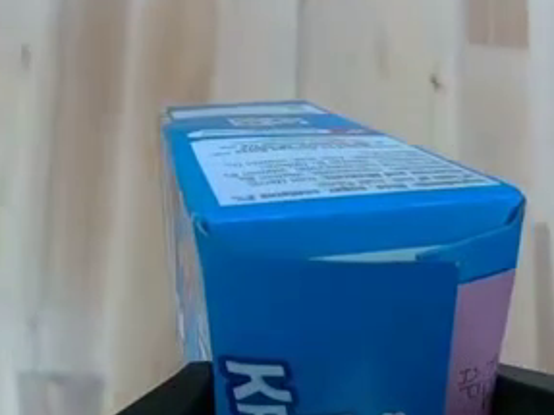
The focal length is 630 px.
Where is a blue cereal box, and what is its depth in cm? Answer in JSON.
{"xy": [342, 236], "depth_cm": 7.3}
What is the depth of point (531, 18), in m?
0.36
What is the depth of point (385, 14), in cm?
34.8
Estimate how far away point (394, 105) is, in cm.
34.1
